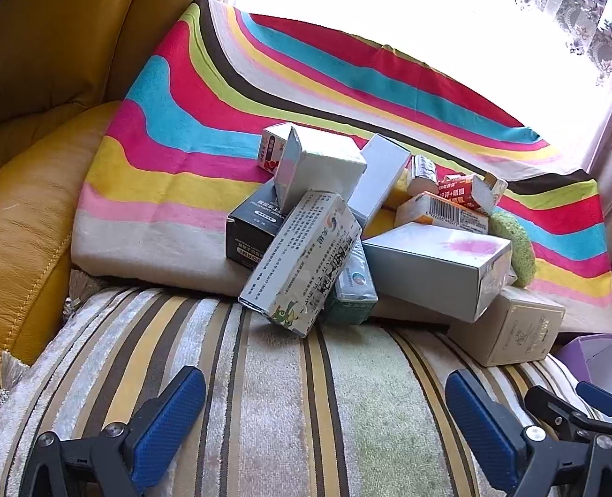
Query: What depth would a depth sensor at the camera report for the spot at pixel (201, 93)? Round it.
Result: 31 cm
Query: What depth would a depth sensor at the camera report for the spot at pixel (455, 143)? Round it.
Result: 57 cm
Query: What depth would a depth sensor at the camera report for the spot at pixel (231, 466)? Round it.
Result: 8 cm
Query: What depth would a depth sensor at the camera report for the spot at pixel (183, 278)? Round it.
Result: 18 cm
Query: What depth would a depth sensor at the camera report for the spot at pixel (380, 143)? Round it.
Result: 22 cm
